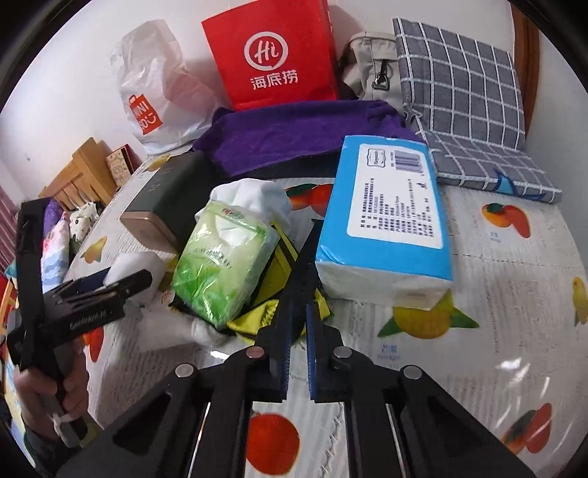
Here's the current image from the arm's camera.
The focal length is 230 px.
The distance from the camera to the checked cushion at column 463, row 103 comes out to 237 millimetres.
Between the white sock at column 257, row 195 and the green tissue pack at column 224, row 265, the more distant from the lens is the white sock.
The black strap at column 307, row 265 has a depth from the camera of 158 millimetres.
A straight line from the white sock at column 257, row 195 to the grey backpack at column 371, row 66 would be 371 millimetres long.
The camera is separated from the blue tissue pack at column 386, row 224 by 138 millimetres.
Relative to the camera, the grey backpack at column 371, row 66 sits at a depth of 301 millimetres.
